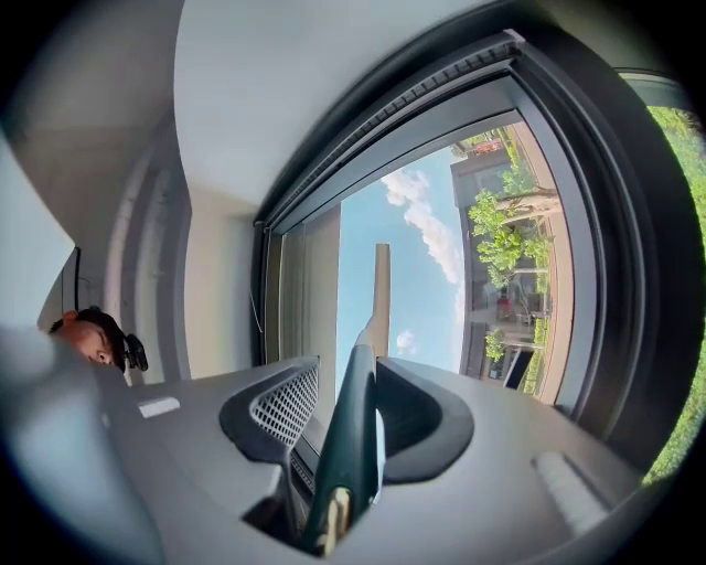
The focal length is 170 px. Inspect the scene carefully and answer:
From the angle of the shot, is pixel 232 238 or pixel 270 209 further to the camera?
pixel 232 238

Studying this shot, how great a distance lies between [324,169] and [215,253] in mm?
561

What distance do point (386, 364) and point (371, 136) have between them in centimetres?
25.4

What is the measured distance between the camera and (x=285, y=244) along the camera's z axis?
611 millimetres

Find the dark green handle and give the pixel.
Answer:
(353, 430)

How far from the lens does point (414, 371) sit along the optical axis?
0.072 metres

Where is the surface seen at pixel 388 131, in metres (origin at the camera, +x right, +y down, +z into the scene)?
(0.046, -0.187, 0.172)

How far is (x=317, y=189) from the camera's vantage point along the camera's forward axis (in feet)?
0.996

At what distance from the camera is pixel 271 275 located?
57.3 centimetres

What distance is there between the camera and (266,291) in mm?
549

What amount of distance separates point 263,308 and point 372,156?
0.549m

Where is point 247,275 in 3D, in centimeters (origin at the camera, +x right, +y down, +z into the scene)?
(-42.9, -0.9, 61.3)

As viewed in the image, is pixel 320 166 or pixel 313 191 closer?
pixel 320 166

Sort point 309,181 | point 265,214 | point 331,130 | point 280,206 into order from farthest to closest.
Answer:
point 265,214, point 280,206, point 309,181, point 331,130

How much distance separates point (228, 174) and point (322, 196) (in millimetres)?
253

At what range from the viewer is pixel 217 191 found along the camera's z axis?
37.1 cm

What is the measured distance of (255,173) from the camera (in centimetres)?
32.7

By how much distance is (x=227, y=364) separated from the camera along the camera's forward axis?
53.1 centimetres

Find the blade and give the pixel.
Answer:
(382, 298)
